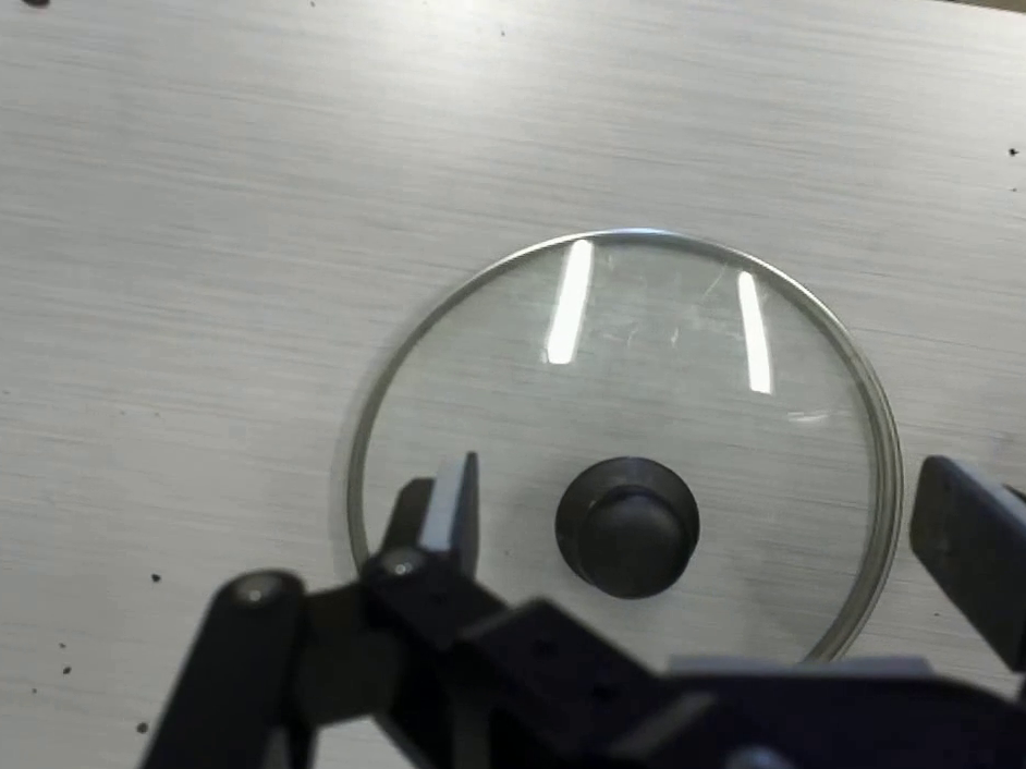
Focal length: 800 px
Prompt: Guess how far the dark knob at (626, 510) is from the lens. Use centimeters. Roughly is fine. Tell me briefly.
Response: The distance from the camera to the dark knob at (626, 510) is 31 centimeters.

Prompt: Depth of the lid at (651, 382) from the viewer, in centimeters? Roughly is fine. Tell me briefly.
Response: The lid at (651, 382) appears at a camera distance of 36 centimeters.

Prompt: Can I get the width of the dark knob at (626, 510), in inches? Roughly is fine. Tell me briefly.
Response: The real-world width of the dark knob at (626, 510) is close to 2 inches.

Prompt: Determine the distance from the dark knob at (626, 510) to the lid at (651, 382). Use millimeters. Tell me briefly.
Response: Going straight from the dark knob at (626, 510) to the lid at (651, 382) covers 72 millimeters.

